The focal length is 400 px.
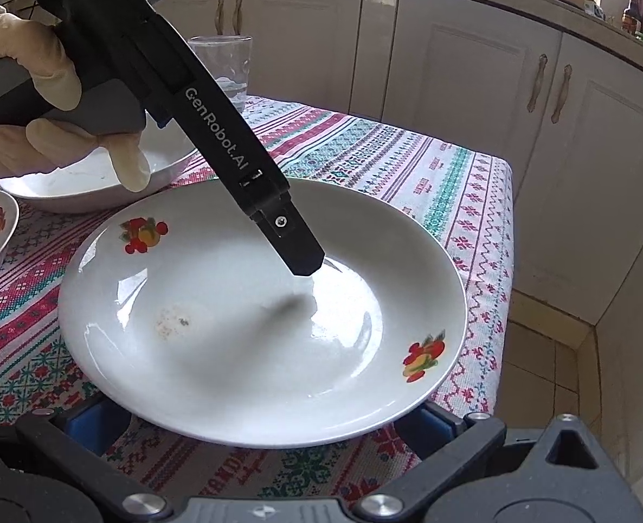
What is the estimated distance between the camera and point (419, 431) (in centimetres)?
11.0

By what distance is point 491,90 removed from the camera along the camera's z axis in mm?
819

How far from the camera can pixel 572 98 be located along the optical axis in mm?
732

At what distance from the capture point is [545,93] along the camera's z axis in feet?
2.49

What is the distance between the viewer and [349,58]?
36.18 inches

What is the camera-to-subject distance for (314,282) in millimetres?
196

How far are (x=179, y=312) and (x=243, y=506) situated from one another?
0.423 ft

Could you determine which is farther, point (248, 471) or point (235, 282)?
point (235, 282)

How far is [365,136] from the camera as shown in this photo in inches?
17.73

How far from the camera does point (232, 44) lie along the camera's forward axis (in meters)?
0.41

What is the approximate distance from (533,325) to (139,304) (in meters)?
1.13

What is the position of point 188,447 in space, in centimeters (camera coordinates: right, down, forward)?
(-4.9, 7.0, 13.5)

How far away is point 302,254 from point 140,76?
0.323 ft

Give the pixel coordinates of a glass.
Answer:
(223, 63)

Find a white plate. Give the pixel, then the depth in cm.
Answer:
(261, 313), 17.7 cm

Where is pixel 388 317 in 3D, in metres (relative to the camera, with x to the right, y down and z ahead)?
(0.030, 0.025, 0.178)

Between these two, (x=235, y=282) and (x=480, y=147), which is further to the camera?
(x=480, y=147)

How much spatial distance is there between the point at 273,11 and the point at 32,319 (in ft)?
3.34

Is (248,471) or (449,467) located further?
(248,471)
